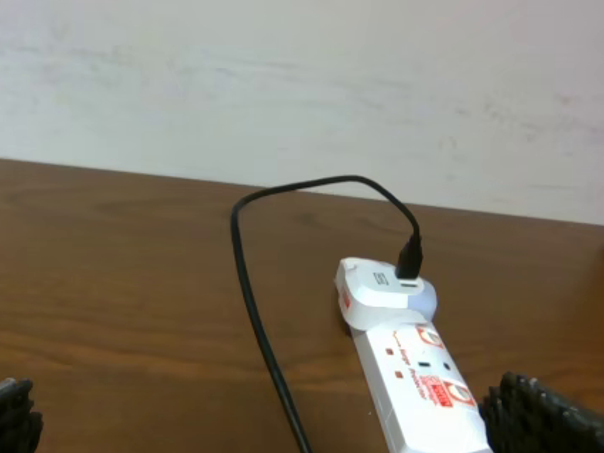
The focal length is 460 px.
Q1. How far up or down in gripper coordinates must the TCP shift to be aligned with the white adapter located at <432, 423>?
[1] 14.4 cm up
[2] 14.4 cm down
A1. 2

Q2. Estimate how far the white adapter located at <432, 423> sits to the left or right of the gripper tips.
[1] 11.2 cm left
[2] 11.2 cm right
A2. 2

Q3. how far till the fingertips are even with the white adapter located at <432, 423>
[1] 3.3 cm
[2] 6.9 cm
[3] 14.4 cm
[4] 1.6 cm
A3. 3

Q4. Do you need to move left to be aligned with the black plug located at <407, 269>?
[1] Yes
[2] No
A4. 2

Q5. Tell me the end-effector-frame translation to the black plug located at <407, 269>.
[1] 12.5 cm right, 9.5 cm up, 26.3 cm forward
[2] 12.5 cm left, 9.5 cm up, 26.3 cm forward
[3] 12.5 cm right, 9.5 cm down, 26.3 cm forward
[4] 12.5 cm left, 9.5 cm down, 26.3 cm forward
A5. 3

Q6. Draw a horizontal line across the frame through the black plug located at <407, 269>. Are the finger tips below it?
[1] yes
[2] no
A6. 1

